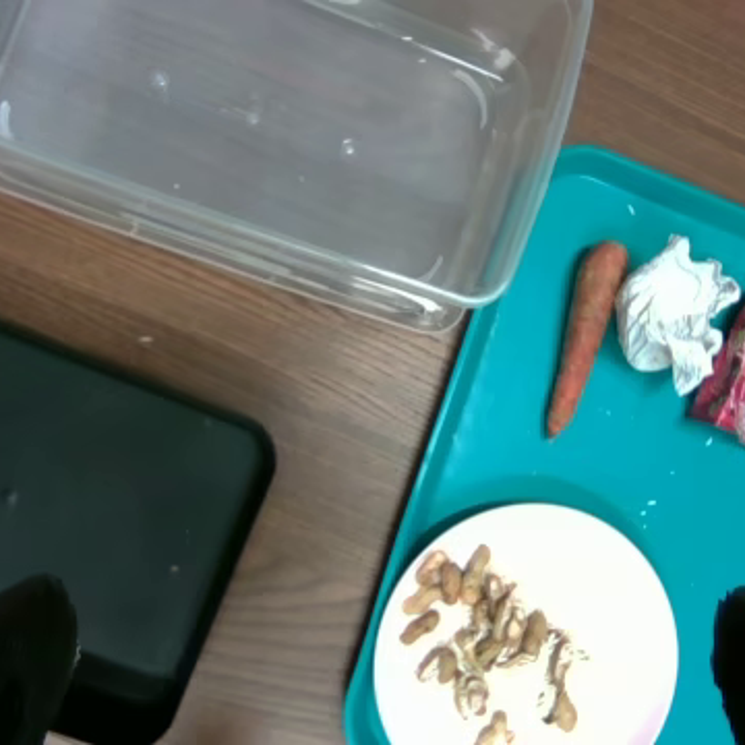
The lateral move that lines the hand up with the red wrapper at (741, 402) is 21.8 cm right.
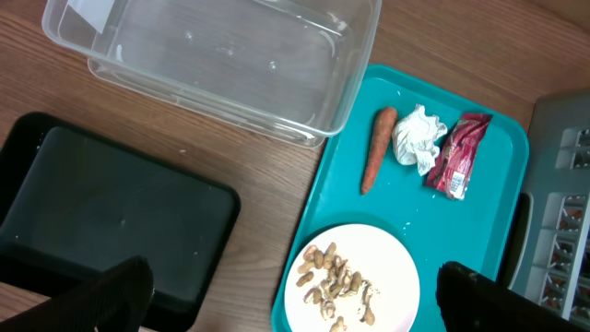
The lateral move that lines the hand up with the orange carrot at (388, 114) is 12.7 cm right.
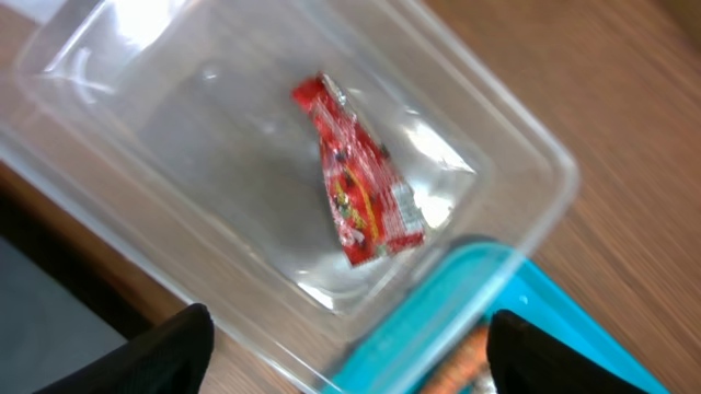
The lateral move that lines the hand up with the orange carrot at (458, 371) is 8.3 cm right.
